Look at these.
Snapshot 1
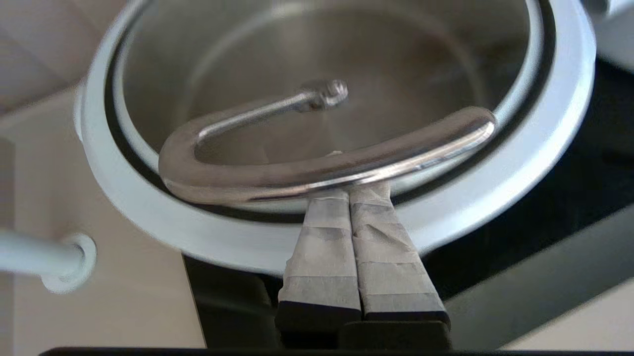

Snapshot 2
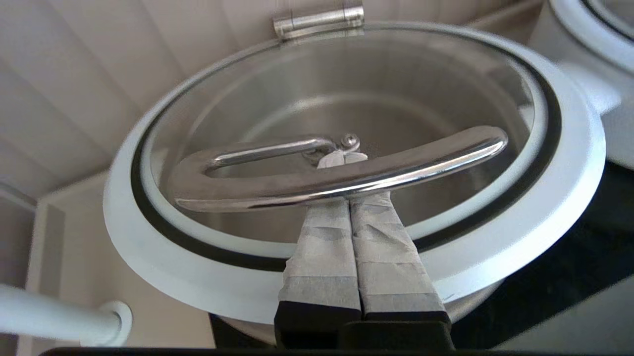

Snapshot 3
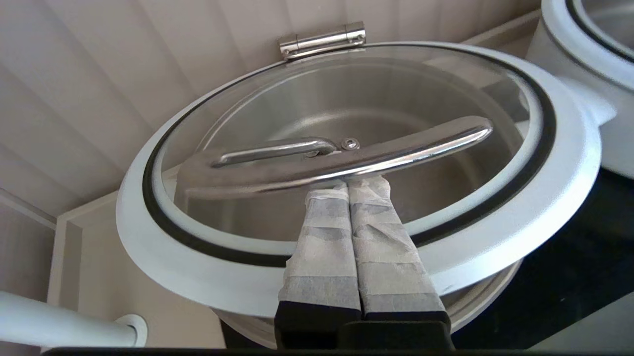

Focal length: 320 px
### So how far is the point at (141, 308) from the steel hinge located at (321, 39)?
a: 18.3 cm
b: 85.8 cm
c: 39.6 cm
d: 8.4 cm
c

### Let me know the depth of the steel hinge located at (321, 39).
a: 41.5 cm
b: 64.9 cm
a

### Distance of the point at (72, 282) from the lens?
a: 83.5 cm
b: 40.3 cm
b

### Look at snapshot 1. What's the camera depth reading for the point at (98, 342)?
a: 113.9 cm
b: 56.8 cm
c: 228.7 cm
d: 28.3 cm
d

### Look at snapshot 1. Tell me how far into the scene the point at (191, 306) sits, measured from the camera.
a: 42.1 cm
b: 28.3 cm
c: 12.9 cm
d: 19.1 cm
b

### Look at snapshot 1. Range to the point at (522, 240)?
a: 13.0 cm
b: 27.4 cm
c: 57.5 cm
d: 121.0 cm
b

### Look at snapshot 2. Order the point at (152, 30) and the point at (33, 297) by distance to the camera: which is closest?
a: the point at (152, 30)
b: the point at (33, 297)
b

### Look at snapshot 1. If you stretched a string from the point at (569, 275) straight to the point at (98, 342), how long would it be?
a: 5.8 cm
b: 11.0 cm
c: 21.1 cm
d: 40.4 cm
d

